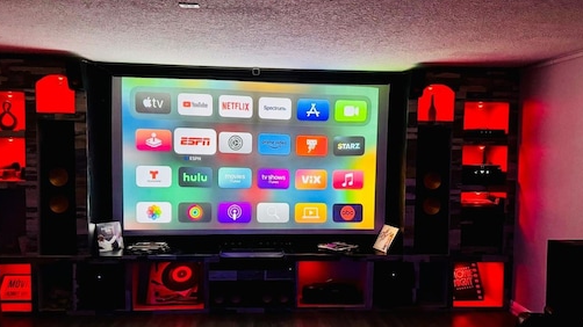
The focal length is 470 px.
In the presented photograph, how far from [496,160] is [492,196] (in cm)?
40

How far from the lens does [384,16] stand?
9.67 ft

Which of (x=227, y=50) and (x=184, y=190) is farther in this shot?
(x=184, y=190)

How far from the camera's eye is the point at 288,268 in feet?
15.9

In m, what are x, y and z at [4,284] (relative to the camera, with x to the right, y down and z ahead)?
(-2.90, 1.23, 4.81)

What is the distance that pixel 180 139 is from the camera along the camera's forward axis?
505 cm

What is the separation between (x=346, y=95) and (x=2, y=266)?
3.97 metres

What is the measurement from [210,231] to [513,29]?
347 cm

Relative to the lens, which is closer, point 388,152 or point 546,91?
point 546,91

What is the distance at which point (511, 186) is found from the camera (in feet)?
16.4

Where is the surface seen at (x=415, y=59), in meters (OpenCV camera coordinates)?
(1.16, -0.98, 4.45)

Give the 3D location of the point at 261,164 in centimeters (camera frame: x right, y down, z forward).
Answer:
(-32, 1, 514)

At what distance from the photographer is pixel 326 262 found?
5.26 meters

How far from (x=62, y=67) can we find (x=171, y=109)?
3.59 ft

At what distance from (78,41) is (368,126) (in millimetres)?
2979

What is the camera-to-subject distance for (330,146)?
5.21 meters

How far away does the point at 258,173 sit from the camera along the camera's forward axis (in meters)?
5.14

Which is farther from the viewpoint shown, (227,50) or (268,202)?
(268,202)

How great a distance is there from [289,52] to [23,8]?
2061mm

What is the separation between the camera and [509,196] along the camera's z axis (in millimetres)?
5004

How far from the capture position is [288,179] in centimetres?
518
